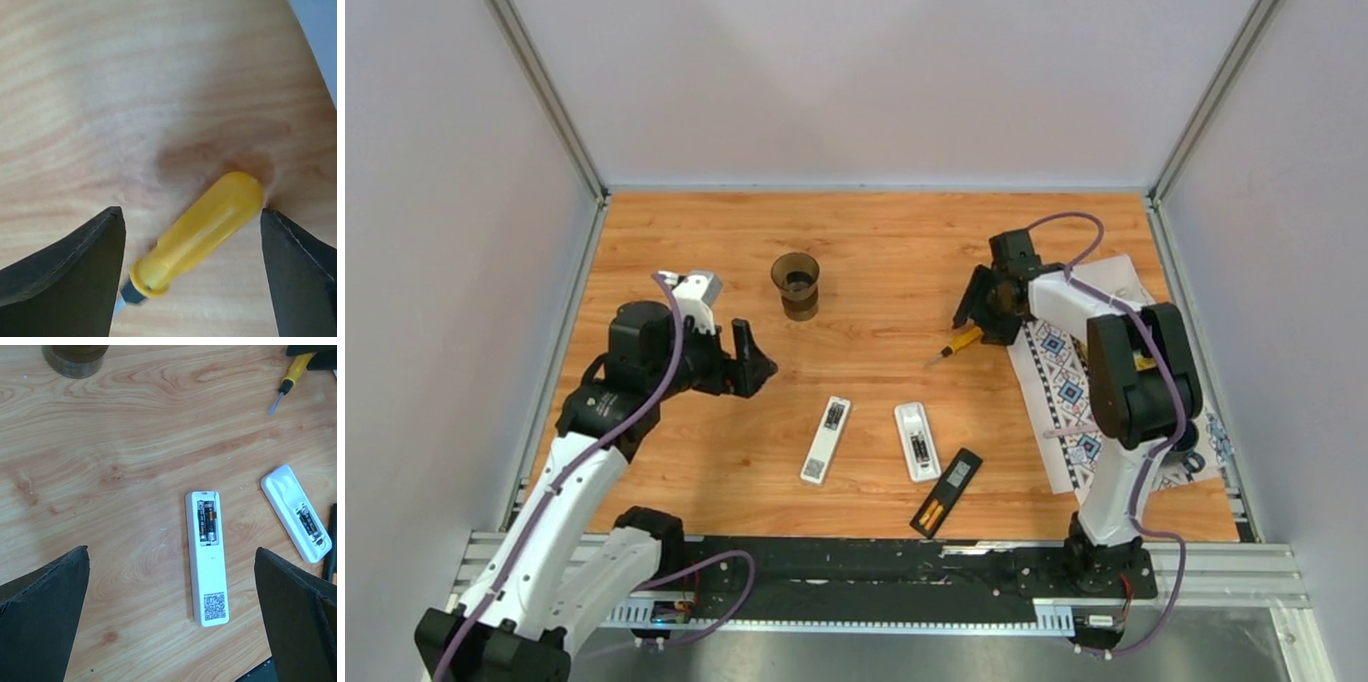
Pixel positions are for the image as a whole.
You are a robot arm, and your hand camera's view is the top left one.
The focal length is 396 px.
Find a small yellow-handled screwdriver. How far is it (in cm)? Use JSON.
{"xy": [203, 231], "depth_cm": 14.5}
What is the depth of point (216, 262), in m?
0.171
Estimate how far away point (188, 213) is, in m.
0.150
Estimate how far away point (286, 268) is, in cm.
11.6
